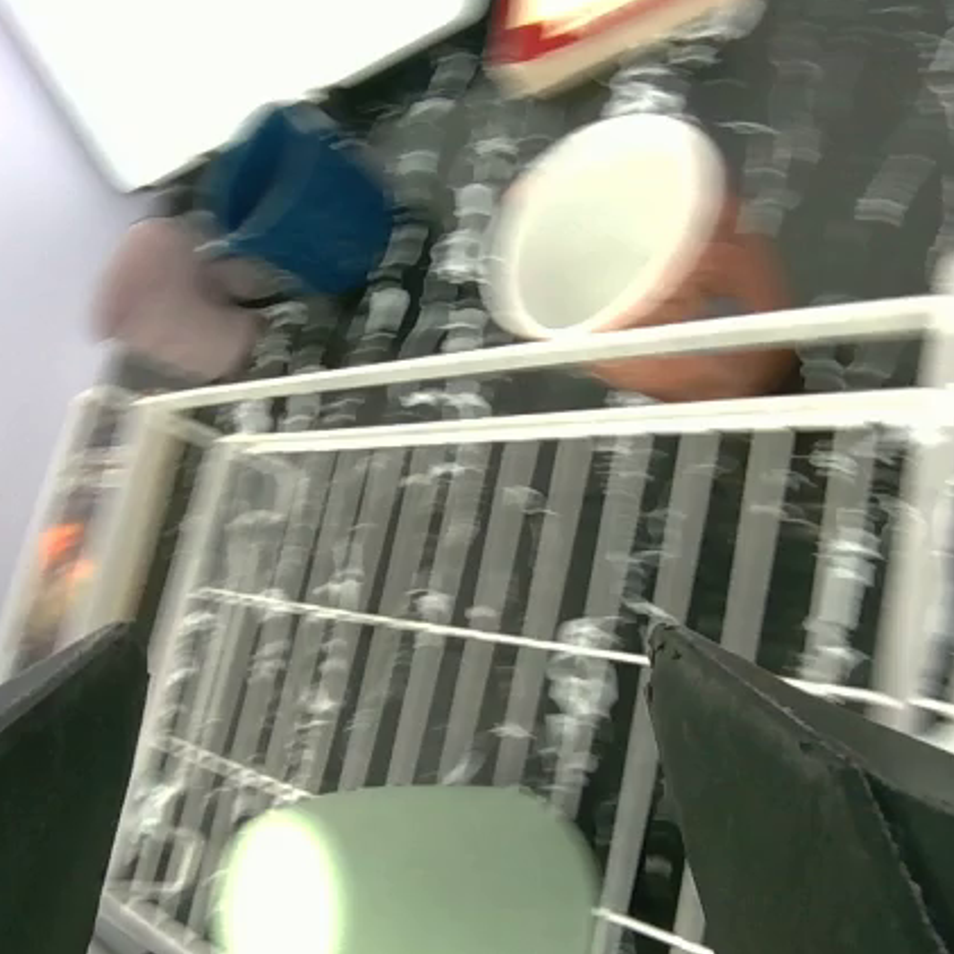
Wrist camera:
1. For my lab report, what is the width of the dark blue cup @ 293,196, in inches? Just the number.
4.6
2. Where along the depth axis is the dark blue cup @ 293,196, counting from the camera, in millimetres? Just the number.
490
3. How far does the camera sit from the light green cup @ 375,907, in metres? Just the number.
0.233
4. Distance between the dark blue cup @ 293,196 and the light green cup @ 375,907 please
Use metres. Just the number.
0.388
